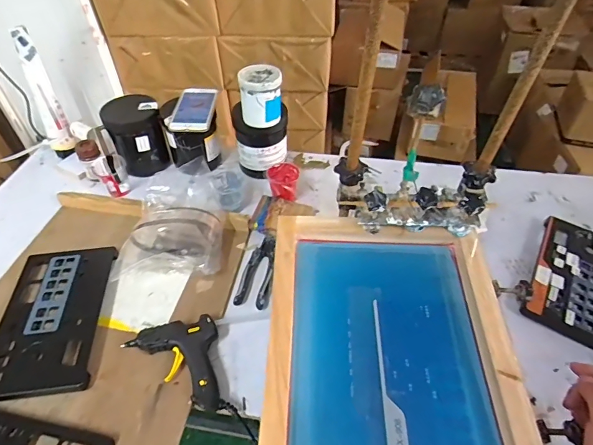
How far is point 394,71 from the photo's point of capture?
5.252 feet

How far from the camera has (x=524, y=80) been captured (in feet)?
1.516

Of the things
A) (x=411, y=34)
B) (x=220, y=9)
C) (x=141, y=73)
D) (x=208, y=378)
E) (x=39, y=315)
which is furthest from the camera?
(x=411, y=34)

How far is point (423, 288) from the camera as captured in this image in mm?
560

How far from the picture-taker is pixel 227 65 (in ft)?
4.311

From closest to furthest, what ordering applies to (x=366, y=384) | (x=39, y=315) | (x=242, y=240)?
(x=366, y=384) < (x=39, y=315) < (x=242, y=240)

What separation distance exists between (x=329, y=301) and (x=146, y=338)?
27.6 centimetres

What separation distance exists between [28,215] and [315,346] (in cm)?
66.3

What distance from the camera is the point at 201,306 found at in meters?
0.637

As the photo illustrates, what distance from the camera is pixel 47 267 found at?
2.173 feet

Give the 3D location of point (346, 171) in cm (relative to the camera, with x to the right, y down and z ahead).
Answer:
(7.6, -7.7, 58.8)

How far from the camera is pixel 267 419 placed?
0.426 meters

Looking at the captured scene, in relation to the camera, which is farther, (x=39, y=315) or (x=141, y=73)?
(x=141, y=73)

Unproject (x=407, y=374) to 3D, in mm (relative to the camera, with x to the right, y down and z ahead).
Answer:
(138, 189, 480)

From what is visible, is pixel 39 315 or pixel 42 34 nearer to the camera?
pixel 39 315

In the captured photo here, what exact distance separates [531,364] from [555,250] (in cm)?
23.8

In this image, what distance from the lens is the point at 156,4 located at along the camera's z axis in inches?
46.55

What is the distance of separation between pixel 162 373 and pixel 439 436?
0.377 meters

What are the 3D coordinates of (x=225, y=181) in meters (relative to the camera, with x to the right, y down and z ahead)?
(-0.147, -0.085, 0.790)

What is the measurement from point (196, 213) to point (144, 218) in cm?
10.0

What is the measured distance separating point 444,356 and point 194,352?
344 millimetres

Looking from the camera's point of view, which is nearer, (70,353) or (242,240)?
(70,353)

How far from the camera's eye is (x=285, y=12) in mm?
1186
